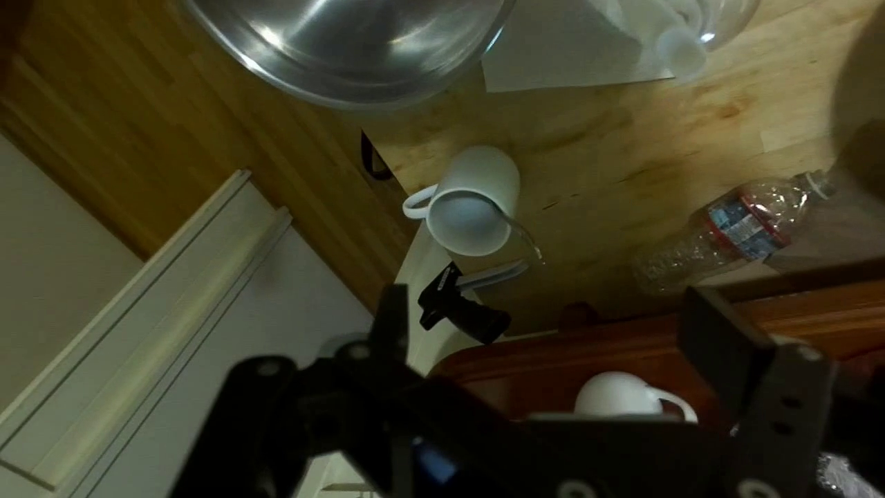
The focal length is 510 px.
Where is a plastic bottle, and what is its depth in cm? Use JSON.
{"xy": [750, 225], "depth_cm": 46.2}
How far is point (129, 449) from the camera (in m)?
1.318
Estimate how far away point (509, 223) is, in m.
0.457
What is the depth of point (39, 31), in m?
1.680
